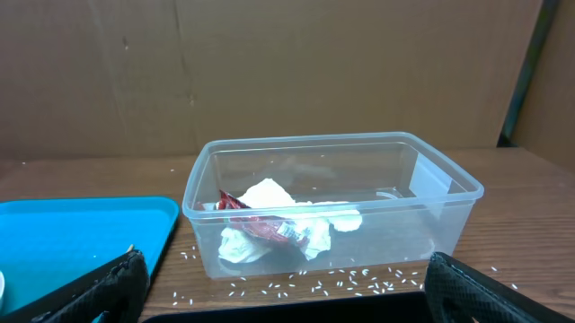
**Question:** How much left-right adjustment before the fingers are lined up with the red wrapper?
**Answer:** left 1.5 centimeters

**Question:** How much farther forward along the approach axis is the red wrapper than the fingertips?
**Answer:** ~16.8 centimeters

